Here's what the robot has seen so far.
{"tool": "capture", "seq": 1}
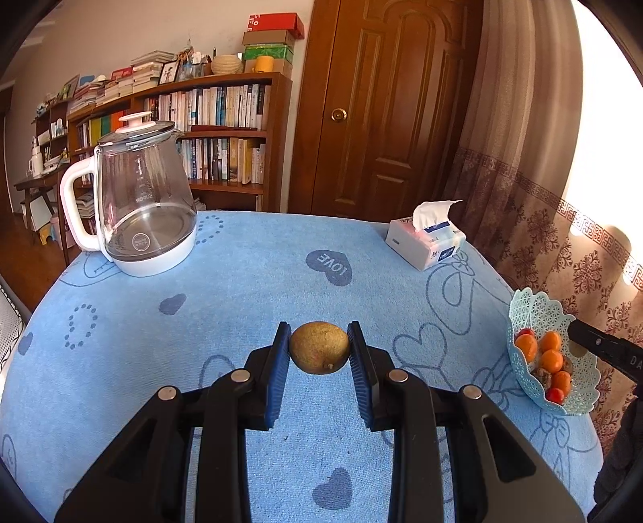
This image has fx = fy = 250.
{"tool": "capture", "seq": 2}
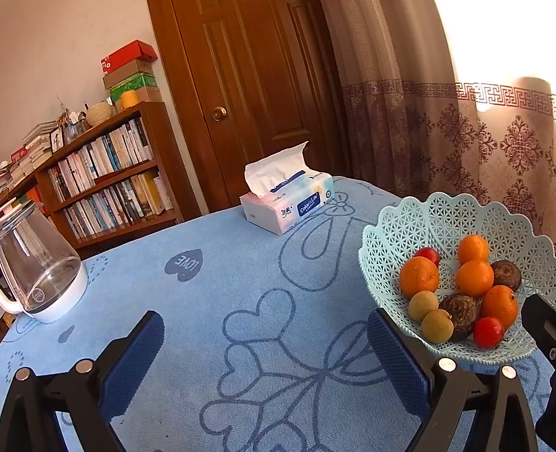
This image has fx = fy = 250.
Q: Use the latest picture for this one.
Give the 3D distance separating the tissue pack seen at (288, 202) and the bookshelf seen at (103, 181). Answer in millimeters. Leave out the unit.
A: 1094
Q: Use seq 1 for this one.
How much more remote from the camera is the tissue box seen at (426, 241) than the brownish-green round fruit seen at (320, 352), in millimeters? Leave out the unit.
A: 245
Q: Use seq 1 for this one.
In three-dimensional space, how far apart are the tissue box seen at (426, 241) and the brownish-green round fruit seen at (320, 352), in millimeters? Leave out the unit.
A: 303
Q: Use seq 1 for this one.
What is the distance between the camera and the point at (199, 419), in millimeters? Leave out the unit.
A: 62
